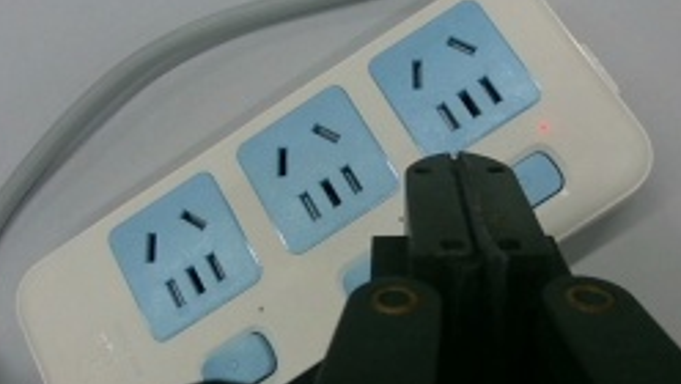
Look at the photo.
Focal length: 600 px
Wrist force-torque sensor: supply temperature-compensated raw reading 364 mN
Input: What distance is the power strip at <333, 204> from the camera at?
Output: 6.1 inches
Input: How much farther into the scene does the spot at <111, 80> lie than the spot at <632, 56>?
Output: 1.5 inches
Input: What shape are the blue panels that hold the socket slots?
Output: They are squares with rounded corners.
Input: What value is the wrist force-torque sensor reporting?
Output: The wrist force-torque sensor is reporting 364 mN.
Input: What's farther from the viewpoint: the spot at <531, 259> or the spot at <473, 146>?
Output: the spot at <473, 146>
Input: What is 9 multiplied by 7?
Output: It's 63.
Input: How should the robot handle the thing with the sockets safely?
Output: Keep the gripper tips out of the slots.
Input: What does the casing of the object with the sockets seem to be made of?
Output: It seems to be made of hard plastic.
